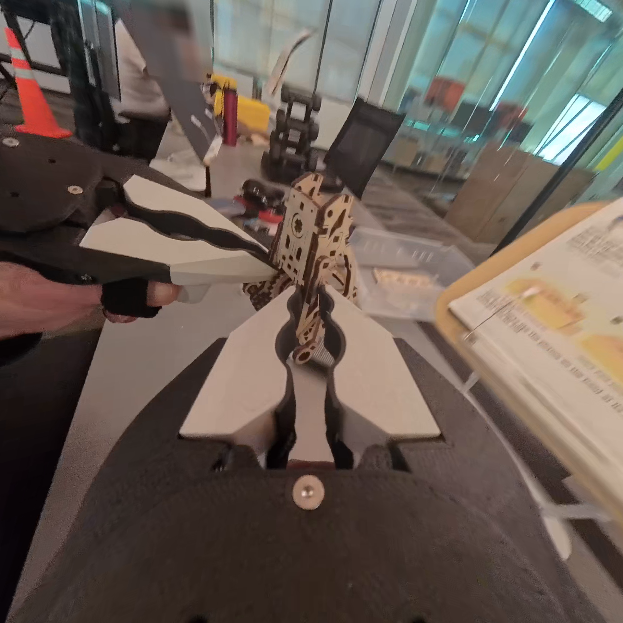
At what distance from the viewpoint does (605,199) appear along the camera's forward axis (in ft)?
9.48

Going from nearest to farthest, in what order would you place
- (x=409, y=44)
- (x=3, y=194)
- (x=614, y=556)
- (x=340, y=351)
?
(x=340, y=351) < (x=3, y=194) < (x=614, y=556) < (x=409, y=44)

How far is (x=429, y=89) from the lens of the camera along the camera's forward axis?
421.3 cm

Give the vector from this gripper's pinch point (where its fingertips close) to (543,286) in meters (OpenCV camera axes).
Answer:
(0.254, -0.013, 0.134)

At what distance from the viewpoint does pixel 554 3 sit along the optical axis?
3.84 metres

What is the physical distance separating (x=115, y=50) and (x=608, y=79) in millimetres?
5766

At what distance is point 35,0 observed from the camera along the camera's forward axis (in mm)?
2037

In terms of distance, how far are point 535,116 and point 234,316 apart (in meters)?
5.91

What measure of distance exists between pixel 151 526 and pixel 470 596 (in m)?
0.05

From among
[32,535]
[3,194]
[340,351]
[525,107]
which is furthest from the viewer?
[525,107]

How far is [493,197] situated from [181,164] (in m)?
3.10

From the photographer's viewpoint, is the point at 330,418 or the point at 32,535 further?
the point at 330,418

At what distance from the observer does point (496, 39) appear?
414.2cm

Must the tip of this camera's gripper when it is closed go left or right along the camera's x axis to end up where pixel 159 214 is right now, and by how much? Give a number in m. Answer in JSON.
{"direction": "left", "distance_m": 0.091}

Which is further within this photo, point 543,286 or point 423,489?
point 543,286

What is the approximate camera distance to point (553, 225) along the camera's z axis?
0.31 metres

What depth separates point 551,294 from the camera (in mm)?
280

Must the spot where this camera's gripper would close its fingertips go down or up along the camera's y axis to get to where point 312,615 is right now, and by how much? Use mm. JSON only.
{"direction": "down", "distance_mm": 57}

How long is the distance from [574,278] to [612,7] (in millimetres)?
6203

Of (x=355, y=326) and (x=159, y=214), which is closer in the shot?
(x=355, y=326)

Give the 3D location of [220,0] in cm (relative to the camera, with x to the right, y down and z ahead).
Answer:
(-113.9, -391.0, 328.2)

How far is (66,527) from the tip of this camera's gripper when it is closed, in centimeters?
31.3

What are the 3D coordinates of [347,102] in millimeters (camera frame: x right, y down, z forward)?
(609, -3559, 4442)

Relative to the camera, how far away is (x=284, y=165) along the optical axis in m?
1.00

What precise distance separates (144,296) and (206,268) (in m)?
0.04

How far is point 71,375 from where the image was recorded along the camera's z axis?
336mm

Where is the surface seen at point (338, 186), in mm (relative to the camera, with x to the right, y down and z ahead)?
(109, -508, 1061)
